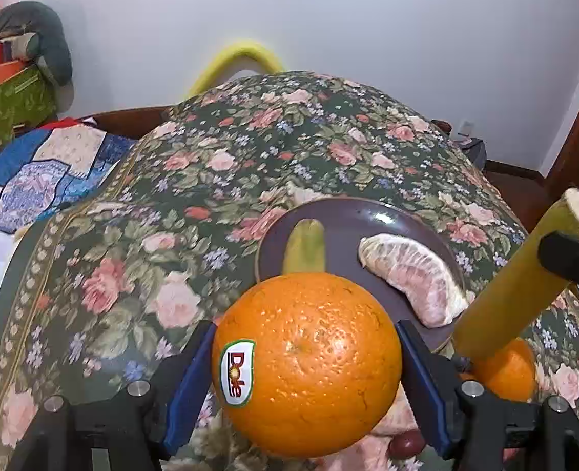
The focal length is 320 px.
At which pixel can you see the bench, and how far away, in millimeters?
(112,273), 239 millimeters

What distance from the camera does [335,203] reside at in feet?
1.117

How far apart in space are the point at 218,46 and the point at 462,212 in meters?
1.278

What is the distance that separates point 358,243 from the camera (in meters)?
0.312

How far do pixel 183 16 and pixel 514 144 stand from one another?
207.2cm

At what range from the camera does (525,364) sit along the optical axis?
0.550ft

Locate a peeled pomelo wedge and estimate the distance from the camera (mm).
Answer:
(414, 276), 265 mm

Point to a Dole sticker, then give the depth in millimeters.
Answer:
(237, 373), 84 millimeters

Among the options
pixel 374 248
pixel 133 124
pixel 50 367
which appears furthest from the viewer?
pixel 133 124

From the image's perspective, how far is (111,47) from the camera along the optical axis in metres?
1.108

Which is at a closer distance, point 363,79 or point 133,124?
point 133,124

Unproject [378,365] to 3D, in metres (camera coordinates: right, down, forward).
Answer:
(0.026, 0.038, 0.083)

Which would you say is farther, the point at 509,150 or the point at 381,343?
the point at 509,150

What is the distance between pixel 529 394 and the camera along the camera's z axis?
158mm

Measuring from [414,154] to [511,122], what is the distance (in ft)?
5.463

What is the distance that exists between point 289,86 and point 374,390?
0.598 metres

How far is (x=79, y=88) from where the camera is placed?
1.210 meters

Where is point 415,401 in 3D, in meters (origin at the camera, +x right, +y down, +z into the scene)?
(0.038, 0.051, 0.081)

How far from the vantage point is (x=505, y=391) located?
0.165 metres

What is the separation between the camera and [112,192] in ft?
1.420
